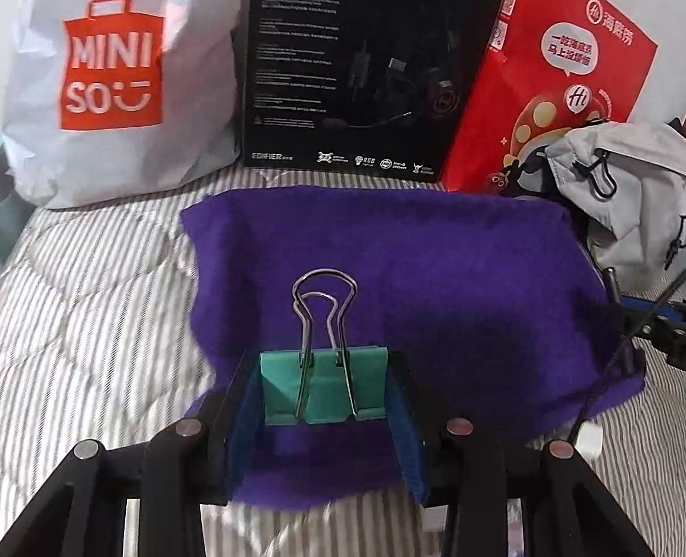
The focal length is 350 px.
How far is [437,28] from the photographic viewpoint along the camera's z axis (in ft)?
0.764

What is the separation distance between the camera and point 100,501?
4.9 centimetres

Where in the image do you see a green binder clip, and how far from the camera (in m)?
(324, 385), 0.108 m

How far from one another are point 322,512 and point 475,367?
141mm

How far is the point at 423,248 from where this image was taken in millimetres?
294

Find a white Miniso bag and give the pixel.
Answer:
(117, 57)

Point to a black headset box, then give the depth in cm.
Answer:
(362, 74), 26.6 cm

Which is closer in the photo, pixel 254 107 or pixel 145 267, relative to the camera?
pixel 145 267

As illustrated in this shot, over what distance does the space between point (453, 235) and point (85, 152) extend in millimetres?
323

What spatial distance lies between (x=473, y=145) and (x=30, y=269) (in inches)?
17.25

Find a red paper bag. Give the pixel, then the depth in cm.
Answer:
(557, 68), 24.2 cm

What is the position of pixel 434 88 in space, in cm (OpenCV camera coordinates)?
(8.6, -17.3, 28.1)

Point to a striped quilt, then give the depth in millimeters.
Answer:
[88,320], 204 millimeters

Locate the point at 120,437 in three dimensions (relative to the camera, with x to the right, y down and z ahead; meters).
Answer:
(-0.131, 0.097, 0.164)

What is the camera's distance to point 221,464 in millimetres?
64

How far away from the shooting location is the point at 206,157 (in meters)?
0.290

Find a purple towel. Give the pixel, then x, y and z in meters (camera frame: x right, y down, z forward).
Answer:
(442,286), at (0.079, 0.007, 0.272)

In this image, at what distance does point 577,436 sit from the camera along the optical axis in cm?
18.5

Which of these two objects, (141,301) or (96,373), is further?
(141,301)

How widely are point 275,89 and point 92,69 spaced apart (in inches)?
6.16

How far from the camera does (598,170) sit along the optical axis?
258 millimetres

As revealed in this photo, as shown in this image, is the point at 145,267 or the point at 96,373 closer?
the point at 96,373

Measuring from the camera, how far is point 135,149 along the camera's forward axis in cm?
22.4
